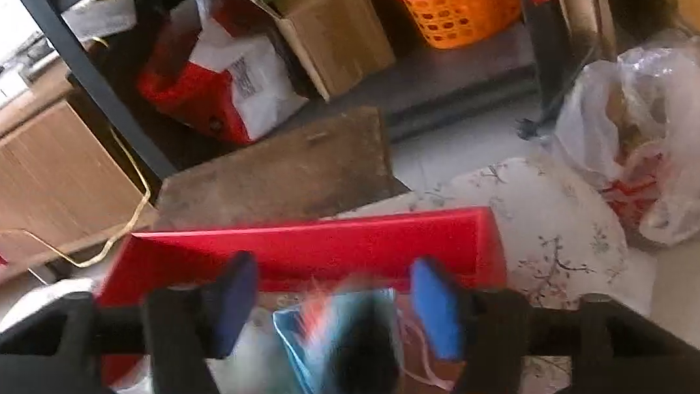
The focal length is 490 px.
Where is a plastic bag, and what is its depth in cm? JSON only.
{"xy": [216, 76], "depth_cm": 66.8}
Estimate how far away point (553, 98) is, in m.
0.622
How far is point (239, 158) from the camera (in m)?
0.529
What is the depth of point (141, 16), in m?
0.713
